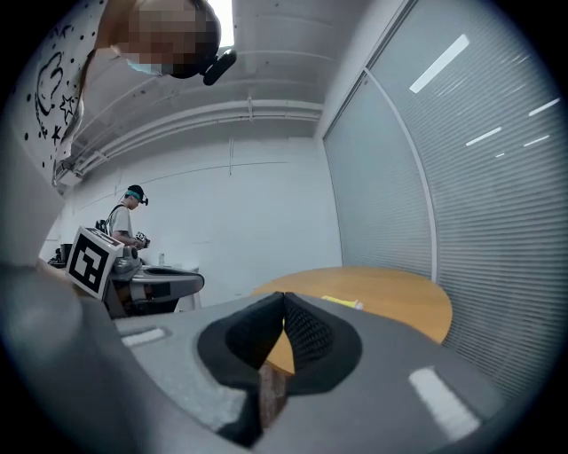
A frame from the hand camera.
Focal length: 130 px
How far from the camera would you say pixel (x=391, y=244) is?
Answer:
roughly 2.8ft
How distant is pixel (x=331, y=262) from pixel (x=239, y=128)?
Answer:
roughly 8.8ft
Has pixel (x=253, y=167) got more than 15ft of space between it and the camera?
Answer:
no
What's the depth of pixel (x=368, y=160) in this frame?
Answer:
roughly 3.3ft
Could you estimate how far pixel (x=239, y=128) is from the camera?
Answer:
roughly 6.5ft
I'd like to know the distance between pixel (x=232, y=200) and pixel (x=233, y=290).
Answer:
roughly 4.1ft
Checking: how far is pixel (x=233, y=290) from my camera right now?
Answer:
roughly 5.4ft
what depth is pixel (x=331, y=262) at
Answer:
roughly 5.7ft
